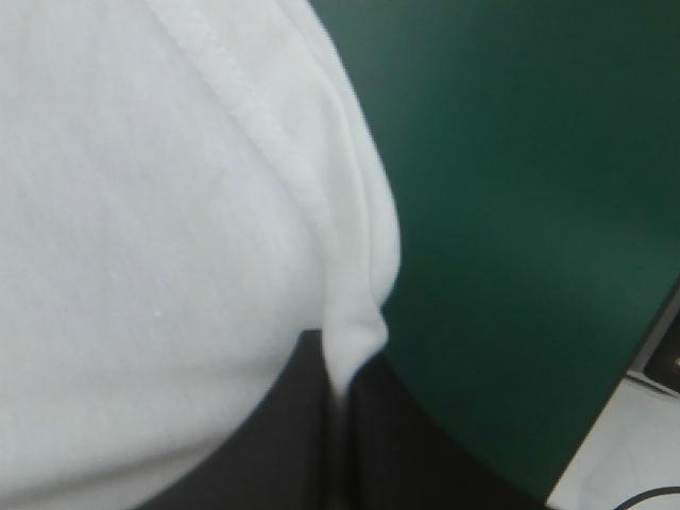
Point (549,181) has a depth from the camera of 0.121 meters.
The distance separating point (514,461) and point (545,288) is roughly 0.046 meters.
Point (445,126) has a depth from the camera of 0.122 meters.
The direct distance between point (549,181) and point (597,492) works out to 0.243 meters.
From the viewpoint of this photo, point (514,461) is 0.133 meters away.
From the viewpoint of this photo, point (458,200) is 0.123 meters away.
